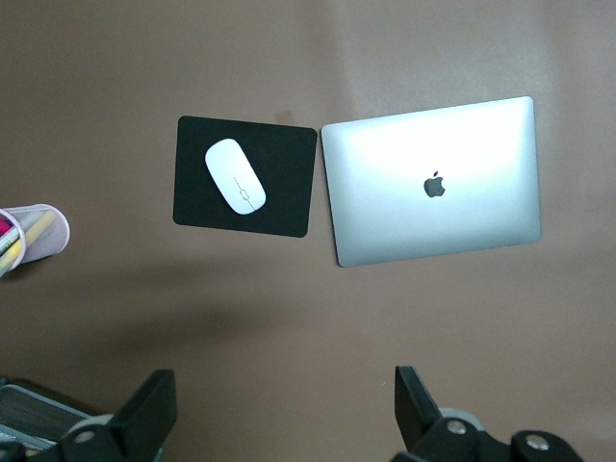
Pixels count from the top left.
[INFO] width across the silver-grey laptop (cm): 20.9
[INFO] the silver-grey laptop tip-to-tip length (cm): 30.2
